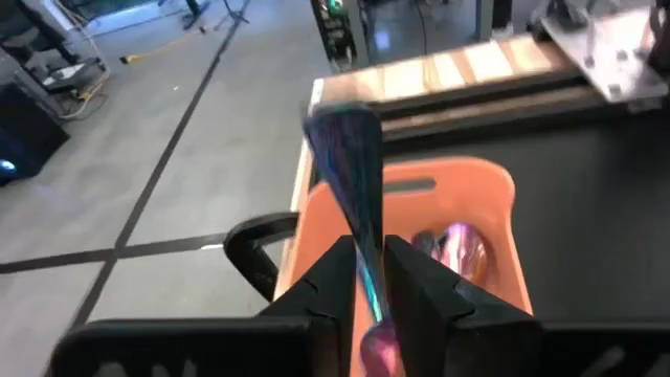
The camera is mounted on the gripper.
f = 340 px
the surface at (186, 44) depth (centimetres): 341
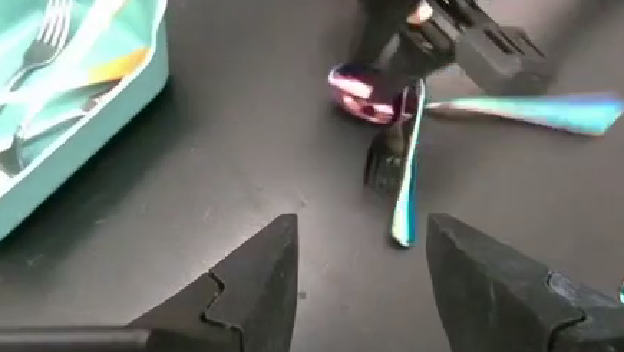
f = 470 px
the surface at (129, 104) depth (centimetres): 29
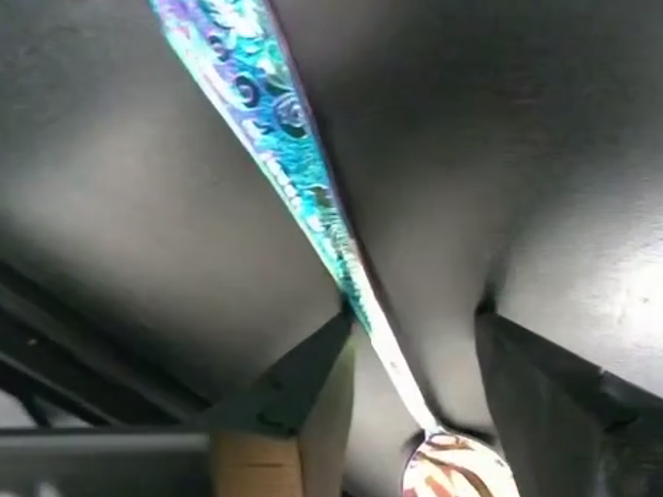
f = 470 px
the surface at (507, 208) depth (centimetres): 9
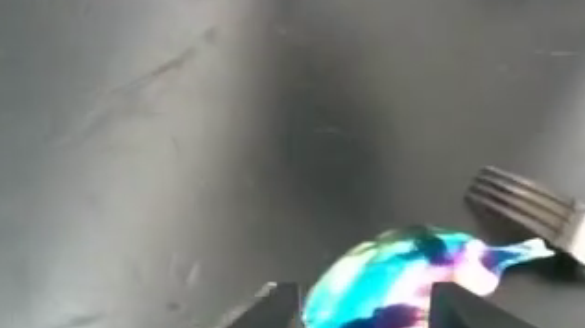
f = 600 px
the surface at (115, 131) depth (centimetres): 23
